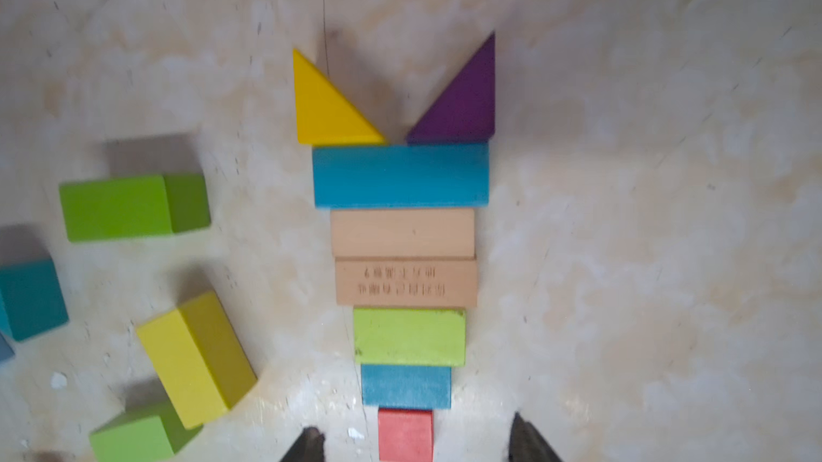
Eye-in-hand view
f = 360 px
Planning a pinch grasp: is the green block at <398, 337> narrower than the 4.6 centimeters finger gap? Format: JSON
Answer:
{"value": true}
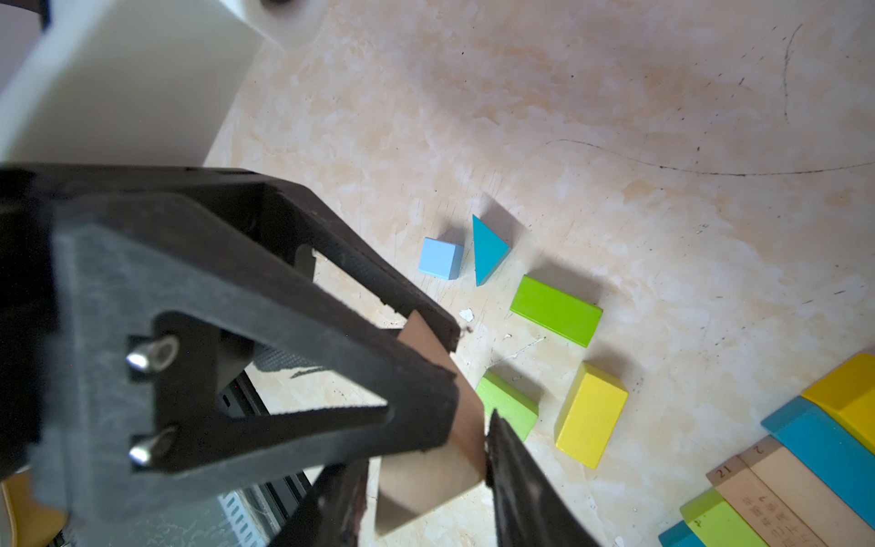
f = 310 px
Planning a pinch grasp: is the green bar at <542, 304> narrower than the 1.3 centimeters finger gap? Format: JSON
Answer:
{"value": false}
